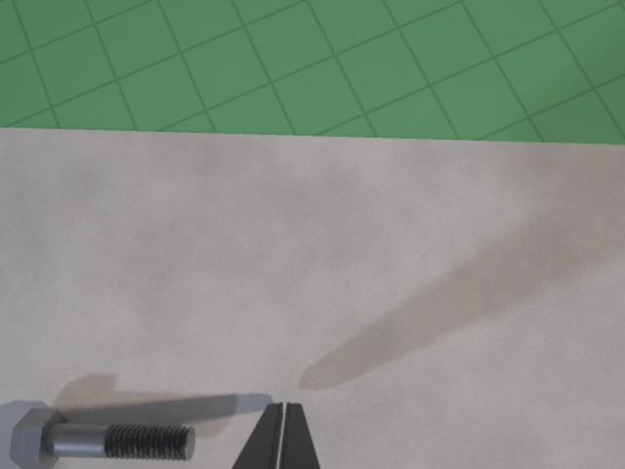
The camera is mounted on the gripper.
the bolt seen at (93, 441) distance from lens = 15.9 cm
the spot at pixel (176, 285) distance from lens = 18.1 cm
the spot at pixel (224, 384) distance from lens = 17.3 cm
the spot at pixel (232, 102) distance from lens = 19.5 cm
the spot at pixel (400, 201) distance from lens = 18.3 cm
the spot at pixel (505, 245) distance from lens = 17.9 cm
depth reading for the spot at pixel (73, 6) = 20.7 cm
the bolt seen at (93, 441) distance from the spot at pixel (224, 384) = 4.1 cm
